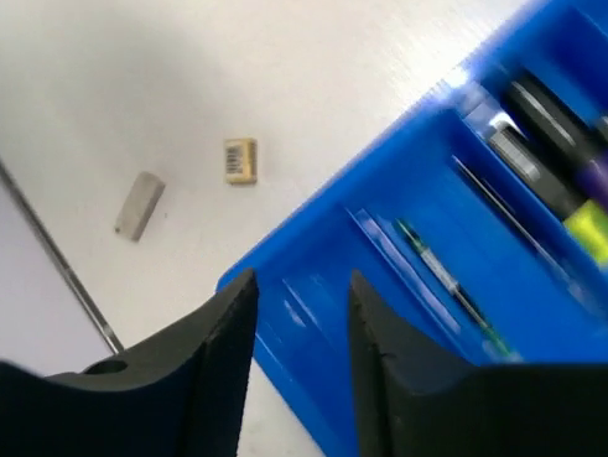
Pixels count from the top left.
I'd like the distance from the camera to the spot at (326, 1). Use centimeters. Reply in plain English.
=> The scene depth at the spot at (326, 1) is 35.5cm.
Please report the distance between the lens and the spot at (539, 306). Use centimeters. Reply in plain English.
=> The spot at (539, 306) sits 30.5cm from the camera.
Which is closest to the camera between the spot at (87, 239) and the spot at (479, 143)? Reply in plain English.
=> Between the spot at (479, 143) and the spot at (87, 239), the nearer to the camera turns out to be the spot at (479, 143).
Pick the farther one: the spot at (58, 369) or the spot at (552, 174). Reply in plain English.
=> Between the spot at (552, 174) and the spot at (58, 369), the one that lies farther from the camera is the spot at (58, 369).
